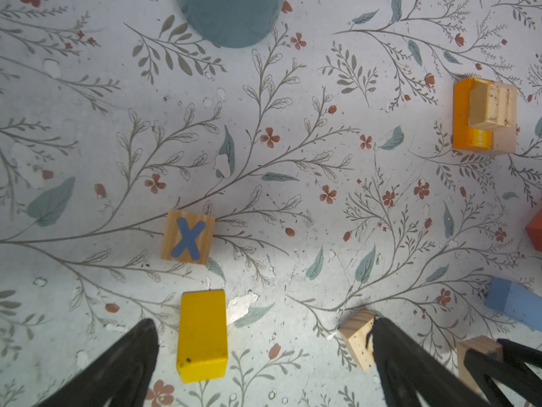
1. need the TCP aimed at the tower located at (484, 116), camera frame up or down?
up
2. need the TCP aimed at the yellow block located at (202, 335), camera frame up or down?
down
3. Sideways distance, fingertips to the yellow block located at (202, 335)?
left by 4.0 centimeters
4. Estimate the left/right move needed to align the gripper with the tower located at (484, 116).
right by 18.2 centimeters
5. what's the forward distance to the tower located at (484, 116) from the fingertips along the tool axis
13.4 centimeters
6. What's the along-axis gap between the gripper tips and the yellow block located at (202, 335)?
3.3 centimeters
